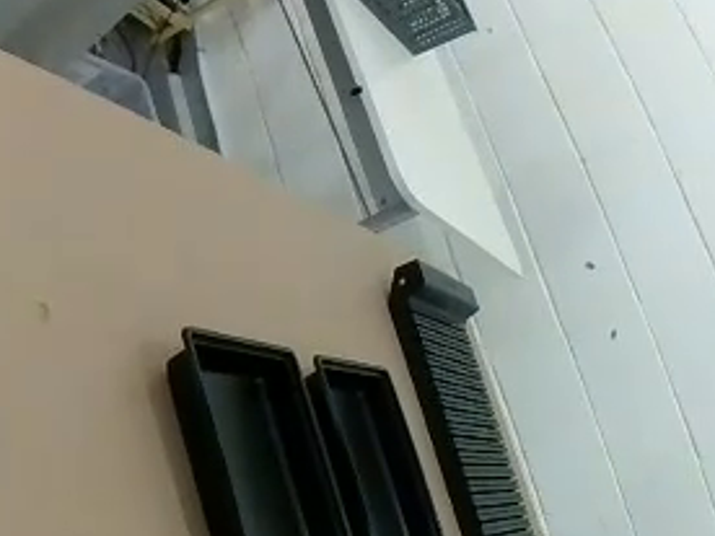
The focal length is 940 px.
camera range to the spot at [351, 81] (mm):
1393
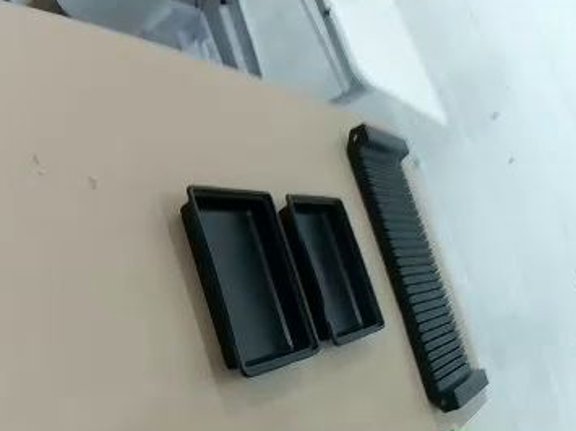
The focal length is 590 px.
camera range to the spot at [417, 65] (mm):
1648
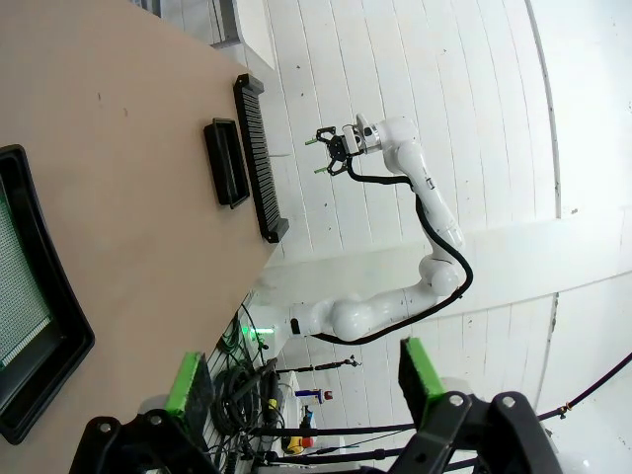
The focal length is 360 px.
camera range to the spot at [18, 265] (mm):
224
